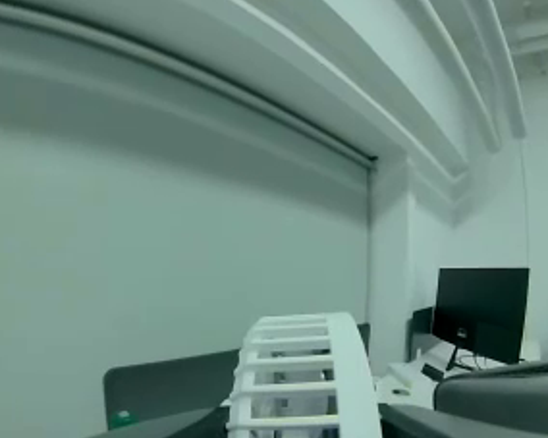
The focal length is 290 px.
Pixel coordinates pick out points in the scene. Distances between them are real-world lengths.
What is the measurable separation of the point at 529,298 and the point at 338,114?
68.00 inches

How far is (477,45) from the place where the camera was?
1886 millimetres

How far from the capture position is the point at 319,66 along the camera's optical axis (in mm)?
939

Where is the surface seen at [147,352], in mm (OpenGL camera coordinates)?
(-325, -327, -661)

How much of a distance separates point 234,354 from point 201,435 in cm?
50.7

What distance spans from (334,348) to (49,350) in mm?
709

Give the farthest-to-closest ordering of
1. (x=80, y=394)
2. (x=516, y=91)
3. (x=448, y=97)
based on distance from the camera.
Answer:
(x=448, y=97) > (x=516, y=91) > (x=80, y=394)

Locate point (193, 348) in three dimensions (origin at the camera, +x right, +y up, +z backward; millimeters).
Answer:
(-227, -351, -744)

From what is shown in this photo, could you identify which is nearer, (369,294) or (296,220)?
(296,220)

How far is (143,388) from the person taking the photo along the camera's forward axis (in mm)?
401

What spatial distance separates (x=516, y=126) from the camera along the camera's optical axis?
126.4cm

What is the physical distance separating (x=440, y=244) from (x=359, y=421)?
1.91 meters

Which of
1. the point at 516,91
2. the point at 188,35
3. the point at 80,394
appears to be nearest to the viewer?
the point at 80,394

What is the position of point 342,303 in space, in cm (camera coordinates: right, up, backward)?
(29.8, -36.8, -120.7)

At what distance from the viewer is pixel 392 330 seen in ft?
3.95

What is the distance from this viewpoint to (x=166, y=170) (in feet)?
2.54

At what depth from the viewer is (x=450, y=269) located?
49.56 inches

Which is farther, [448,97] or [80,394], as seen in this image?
[448,97]

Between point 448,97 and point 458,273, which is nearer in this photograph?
point 458,273

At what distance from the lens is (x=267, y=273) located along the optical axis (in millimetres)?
952

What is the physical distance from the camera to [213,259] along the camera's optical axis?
82.8 centimetres

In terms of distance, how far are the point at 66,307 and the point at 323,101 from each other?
1.00 meters
